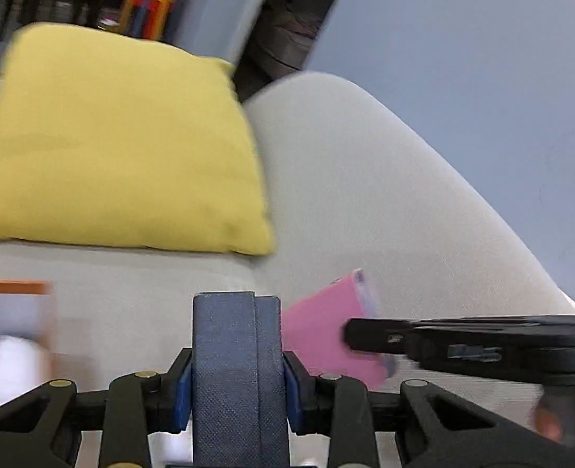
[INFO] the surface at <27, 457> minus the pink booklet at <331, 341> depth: -223 millimetres
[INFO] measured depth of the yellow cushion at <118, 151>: 482 millimetres
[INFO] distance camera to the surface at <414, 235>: 466 millimetres
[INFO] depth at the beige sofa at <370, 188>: 534 millimetres
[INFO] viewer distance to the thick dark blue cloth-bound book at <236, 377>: 121 millimetres
